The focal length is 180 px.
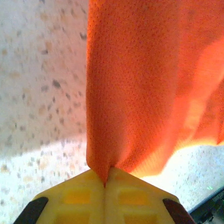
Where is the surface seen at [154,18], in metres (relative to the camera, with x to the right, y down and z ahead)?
(0.021, -0.046, 0.090)

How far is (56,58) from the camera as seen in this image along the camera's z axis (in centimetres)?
8.3

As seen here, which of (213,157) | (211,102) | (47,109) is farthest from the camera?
(213,157)

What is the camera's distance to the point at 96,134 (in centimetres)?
9.0

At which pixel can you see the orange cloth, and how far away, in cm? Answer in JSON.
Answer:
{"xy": [158, 84], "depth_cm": 10.6}

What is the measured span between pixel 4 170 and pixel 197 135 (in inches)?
5.79

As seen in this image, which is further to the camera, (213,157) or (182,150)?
(213,157)

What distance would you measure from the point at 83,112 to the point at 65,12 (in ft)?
0.17

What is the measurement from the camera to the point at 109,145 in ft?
0.30

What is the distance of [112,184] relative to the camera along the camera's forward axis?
73 mm

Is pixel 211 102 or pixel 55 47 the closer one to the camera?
pixel 55 47

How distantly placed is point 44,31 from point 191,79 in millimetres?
103

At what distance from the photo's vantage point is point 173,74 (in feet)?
0.37

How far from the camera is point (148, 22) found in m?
0.09

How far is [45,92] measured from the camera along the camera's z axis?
0.09 metres

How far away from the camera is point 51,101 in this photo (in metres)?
0.09

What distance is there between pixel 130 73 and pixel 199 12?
60 mm

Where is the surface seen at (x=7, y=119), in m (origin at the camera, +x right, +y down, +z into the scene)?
(-0.048, 0.003, 0.081)
